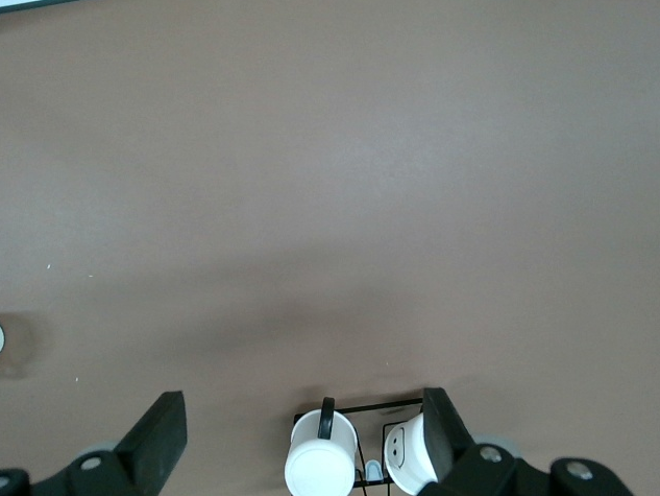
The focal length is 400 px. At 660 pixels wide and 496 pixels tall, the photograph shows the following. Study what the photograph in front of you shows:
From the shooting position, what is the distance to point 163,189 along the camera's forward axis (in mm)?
601

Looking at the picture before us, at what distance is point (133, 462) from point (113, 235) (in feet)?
1.89

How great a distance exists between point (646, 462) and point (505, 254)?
41.1 cm

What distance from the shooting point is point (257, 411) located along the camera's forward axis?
0.64m

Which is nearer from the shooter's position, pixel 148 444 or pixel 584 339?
pixel 148 444

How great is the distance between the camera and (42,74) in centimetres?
58.4

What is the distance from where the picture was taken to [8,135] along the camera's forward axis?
0.60 meters

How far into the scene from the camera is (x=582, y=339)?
0.61 m

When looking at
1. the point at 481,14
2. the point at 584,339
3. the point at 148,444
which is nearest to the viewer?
the point at 148,444

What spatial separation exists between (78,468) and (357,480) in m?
0.63

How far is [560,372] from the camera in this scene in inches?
24.36

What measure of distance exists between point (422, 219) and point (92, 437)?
63.7 centimetres

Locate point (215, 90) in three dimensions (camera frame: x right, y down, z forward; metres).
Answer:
(-0.165, -0.227, 0.580)

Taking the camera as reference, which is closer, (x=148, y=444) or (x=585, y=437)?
(x=148, y=444)

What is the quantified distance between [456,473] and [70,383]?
729mm

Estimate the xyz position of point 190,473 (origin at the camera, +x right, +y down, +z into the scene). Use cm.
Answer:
(-23.1, 37.2, 66.1)

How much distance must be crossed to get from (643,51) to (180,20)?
2.129 feet

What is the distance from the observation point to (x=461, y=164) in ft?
1.91

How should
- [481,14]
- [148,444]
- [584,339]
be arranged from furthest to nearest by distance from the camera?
[584,339], [481,14], [148,444]

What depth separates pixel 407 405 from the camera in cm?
63.5

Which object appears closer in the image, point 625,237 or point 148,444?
point 148,444

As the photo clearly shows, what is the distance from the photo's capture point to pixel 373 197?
59.3 cm

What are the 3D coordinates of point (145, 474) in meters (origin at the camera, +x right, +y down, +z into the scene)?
(-0.054, 0.067, 0.118)
